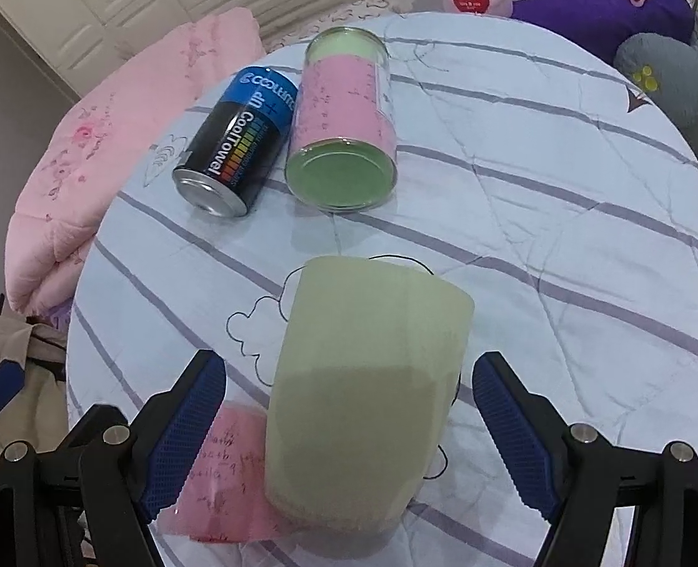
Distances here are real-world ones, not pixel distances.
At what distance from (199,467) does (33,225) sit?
1.019 metres

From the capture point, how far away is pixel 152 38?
143.5 centimetres

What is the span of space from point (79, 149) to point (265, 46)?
3.038 ft

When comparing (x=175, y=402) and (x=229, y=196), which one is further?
(x=229, y=196)

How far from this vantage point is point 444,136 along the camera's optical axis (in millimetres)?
242

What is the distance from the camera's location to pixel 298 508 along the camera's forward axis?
12.3cm

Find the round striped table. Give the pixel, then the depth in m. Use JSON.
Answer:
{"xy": [573, 229], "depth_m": 0.183}

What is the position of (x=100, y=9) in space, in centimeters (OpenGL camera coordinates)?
(-119.3, 128.3, -119.6)

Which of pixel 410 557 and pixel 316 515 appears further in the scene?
pixel 410 557

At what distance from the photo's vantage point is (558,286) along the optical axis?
174 mm

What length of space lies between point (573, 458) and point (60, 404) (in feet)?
2.996

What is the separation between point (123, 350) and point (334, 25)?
1352 millimetres

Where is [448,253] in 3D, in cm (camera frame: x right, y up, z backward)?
(5.5, 1.6, -20.6)

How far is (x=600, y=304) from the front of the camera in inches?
6.35

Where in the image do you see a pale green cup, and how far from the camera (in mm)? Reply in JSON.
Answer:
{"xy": [364, 391], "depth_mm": 125}

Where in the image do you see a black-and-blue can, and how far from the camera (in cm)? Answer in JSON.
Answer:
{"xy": [236, 148], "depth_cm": 24.4}

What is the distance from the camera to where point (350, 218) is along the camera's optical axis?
242 millimetres

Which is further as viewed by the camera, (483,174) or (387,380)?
(483,174)

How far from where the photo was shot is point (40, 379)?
62.6cm

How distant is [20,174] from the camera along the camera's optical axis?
1.898 metres
